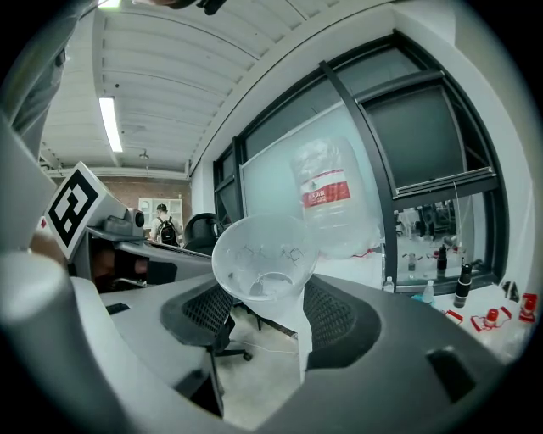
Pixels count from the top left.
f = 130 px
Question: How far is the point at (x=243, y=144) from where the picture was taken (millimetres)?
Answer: 2072 mm

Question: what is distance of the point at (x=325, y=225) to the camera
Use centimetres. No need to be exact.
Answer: 41 cm

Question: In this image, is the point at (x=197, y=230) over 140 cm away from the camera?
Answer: No

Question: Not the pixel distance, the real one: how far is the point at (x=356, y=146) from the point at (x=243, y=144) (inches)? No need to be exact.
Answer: 72 in

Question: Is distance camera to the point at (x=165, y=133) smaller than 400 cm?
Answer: Yes

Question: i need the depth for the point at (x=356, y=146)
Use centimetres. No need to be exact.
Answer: 81 cm

